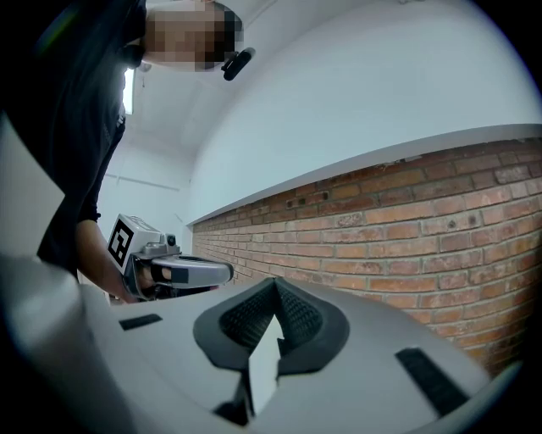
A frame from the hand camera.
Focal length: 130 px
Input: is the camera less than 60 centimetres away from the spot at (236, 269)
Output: Nope.
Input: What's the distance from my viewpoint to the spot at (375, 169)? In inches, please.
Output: It's roughly 15.3 inches from the lens.
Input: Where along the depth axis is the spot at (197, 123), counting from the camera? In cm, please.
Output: Approximately 183.0 centimetres.
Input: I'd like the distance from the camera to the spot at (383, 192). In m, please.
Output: About 0.367 metres.
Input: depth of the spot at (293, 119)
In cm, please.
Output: I'd say 52.0 centimetres.
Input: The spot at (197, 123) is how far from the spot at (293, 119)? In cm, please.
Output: roughly 231.9 centimetres
